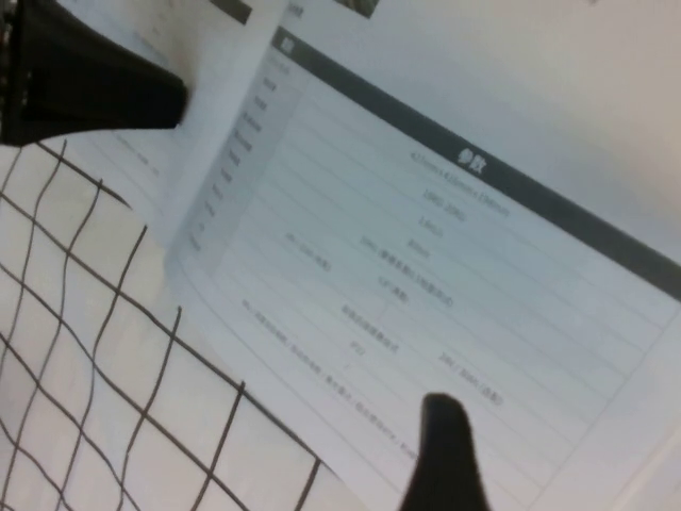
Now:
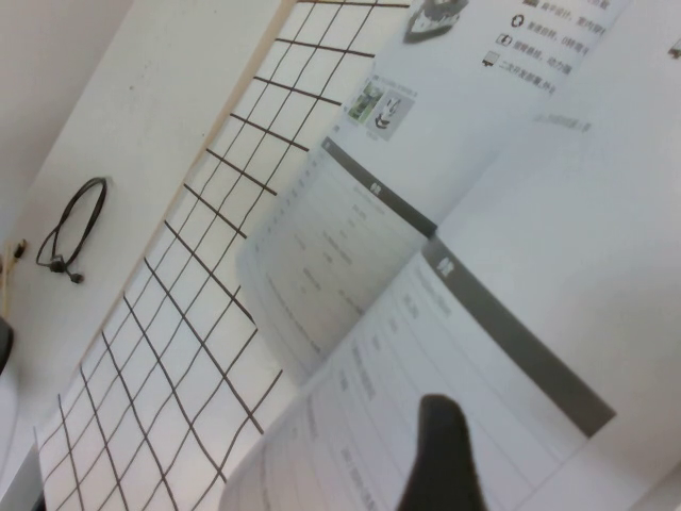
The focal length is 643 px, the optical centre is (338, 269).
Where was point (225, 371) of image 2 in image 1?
[36, 215]
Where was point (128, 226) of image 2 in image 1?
out of view
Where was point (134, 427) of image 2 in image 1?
out of view
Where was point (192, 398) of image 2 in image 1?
[11, 255]
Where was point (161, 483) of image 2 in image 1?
[6, 349]
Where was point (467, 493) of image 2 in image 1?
on the gripper
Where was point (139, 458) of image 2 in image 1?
out of view
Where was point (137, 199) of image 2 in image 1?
out of view
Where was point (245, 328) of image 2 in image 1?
[44, 163]
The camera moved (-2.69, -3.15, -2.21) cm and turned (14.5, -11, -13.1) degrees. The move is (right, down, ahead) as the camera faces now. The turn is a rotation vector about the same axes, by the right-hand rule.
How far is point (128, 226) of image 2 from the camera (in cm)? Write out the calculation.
In image 1: out of view, so can't triangulate
Estimated depth ≈ 71.7 cm
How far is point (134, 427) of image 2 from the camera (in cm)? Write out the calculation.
In image 1: out of view, so can't triangulate
Estimated depth ≈ 52.3 cm
